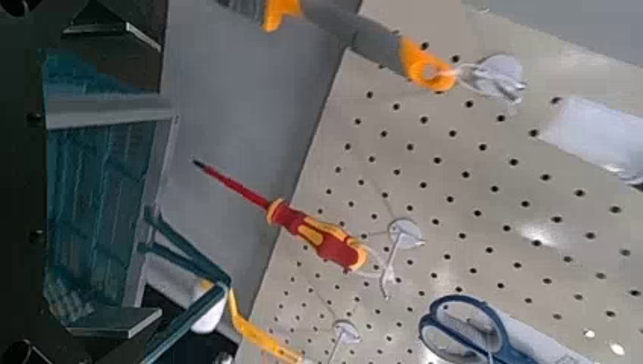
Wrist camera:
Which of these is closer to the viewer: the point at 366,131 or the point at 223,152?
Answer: point at 366,131
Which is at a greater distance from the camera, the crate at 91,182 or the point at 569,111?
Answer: crate at 91,182
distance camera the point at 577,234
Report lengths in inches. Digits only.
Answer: 11.4
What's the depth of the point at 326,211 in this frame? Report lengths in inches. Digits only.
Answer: 15.1
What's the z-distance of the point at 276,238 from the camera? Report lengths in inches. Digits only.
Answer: 18.7
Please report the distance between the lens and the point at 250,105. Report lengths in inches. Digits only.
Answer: 16.5
